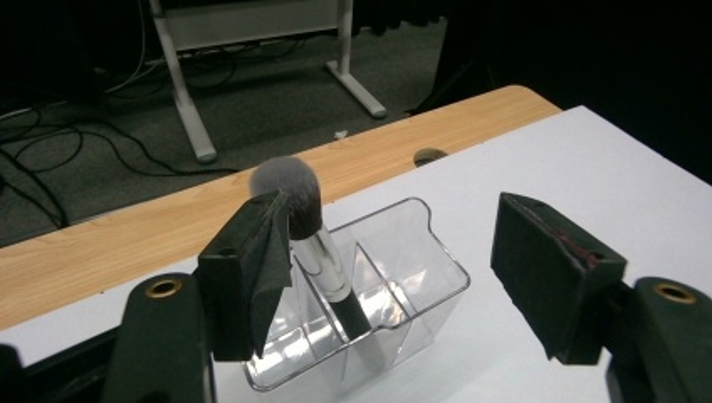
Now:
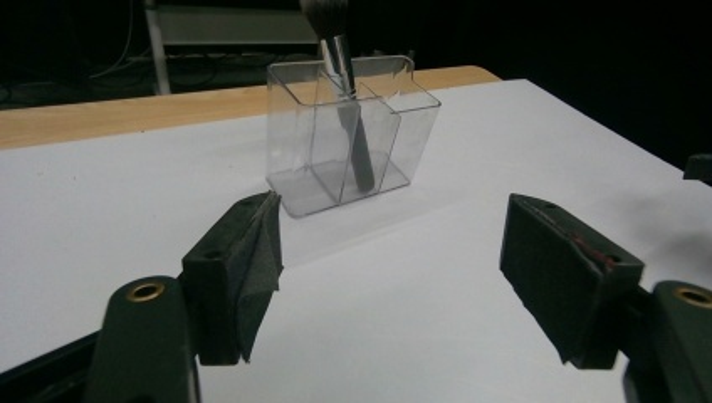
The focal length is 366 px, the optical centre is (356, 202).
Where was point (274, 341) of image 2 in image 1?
out of view
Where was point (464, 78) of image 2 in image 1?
[504, 108]
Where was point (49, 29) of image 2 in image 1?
[61, 54]
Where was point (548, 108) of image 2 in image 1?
[615, 153]
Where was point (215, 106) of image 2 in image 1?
[199, 212]
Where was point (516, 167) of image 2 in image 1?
hidden
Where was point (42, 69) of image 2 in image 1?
[62, 94]
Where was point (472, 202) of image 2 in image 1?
[519, 357]
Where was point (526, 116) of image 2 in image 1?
[587, 174]
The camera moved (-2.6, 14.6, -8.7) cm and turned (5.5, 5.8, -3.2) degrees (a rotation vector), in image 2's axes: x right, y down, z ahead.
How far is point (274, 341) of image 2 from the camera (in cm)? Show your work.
In image 1: out of view, so can't triangulate
Estimated depth ≈ 21.5 cm
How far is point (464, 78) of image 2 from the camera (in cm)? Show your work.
In image 1: (504, 108)
Lens distortion: small
Without the rotation = (504, 108) rotated by (-5.5, -5.8, 3.2) degrees = (464, 154)
Shift in y = 154 - 78 = 76 px
Pixels from centre = 154 - 202 = -48 px
Depth = (focal length * move down - pixels from centre * move ahead) / shift = (366 * 14.6 - (-48) * (-8.7)) / 76 = (5343.6 - 417.6) / 76 = 4926 / 76 = 64.8 cm
